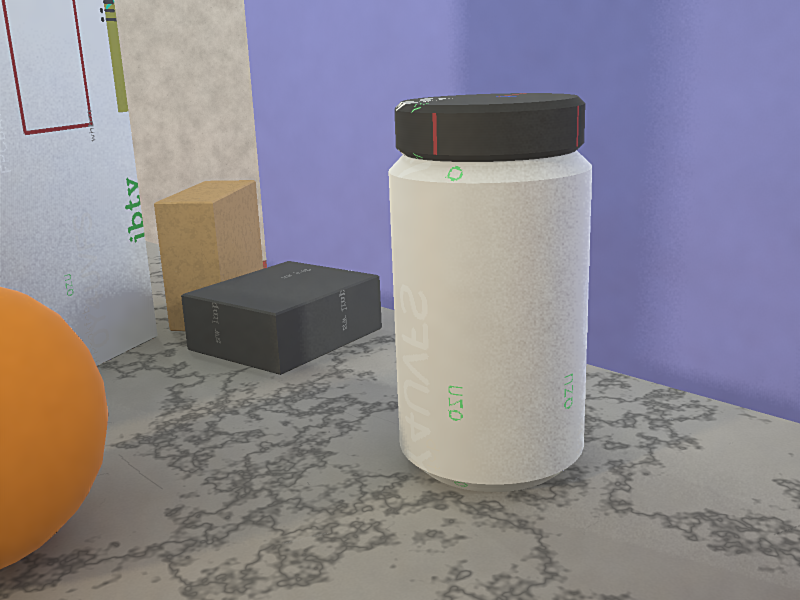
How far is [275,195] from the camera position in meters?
0.764

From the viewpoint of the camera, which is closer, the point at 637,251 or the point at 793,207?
the point at 793,207

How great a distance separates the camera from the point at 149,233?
3.242 meters

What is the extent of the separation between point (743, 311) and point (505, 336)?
0.933 feet

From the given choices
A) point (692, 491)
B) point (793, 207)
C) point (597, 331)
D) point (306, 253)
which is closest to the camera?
point (692, 491)

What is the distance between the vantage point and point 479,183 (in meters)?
0.218

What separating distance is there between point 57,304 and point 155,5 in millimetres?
3044

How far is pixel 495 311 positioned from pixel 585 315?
0.113 ft

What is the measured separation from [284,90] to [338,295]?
0.398m

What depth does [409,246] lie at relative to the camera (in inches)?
9.25

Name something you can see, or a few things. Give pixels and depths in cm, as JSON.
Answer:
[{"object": "jar", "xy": [491, 286], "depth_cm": 22.5}]

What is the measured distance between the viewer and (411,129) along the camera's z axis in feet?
0.746

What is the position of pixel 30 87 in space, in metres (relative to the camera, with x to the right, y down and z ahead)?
(-0.144, -0.083, 0.320)

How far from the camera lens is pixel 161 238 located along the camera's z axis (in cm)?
39.6

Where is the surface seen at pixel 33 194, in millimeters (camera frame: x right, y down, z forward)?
(-145, -42, 325)

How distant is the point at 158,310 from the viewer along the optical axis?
0.445 m

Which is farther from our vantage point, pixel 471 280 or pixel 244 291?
pixel 244 291

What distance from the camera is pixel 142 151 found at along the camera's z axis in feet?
10.359
